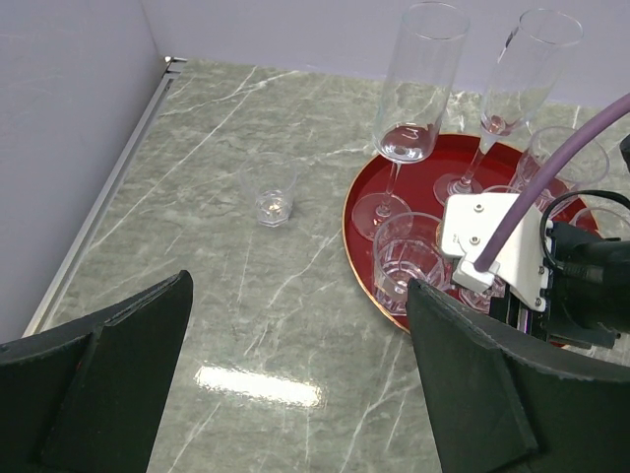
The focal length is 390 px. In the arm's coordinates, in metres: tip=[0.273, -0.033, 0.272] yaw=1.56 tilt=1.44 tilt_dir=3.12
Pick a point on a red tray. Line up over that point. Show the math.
Red tray: at (451, 157)
Going straight down, the gripper lands at: (295, 400)
Error right in the picture ≈ 0.202 m
Error up in the picture ≈ 0.312 m
Picture right, in the arm's axes = (cos(yaw), sin(yaw)) = (cos(1.56), sin(1.56)) = (0.011, 1.000)
Picture up, in the arm's axes = (-sin(yaw), cos(yaw)) = (-1.000, 0.011)
Move = error right × picture right + error up × picture up = 0.202 × (0.011, 1.000) + 0.312 × (-1.000, 0.011) = (-0.310, 0.205) m
New position = tip + move = (0.273, -0.033) + (-0.310, 0.205) = (-0.037, 0.172) m
Distance to move = √((-0.310)² + 0.205²) = 0.372 m
Already lined up (within 0.02 m)? 0.372 ≥ 0.02, so no
